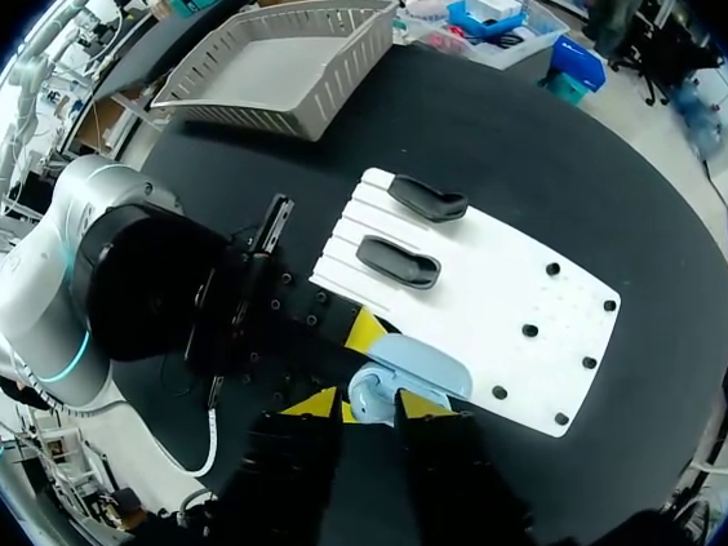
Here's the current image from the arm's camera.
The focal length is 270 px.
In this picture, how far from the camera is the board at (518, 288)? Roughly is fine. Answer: It's about 21cm away.
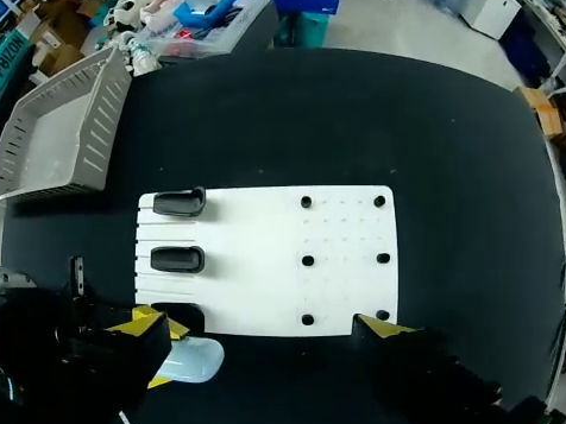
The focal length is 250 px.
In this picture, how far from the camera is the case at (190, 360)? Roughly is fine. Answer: It's about 13cm away.
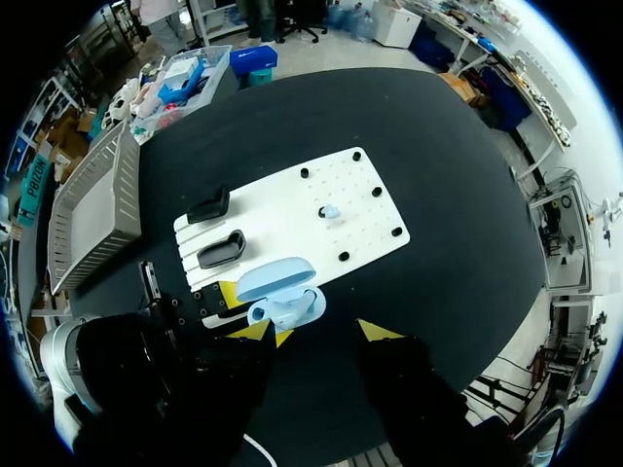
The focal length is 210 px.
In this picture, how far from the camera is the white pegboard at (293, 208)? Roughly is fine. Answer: It's about 26cm away.
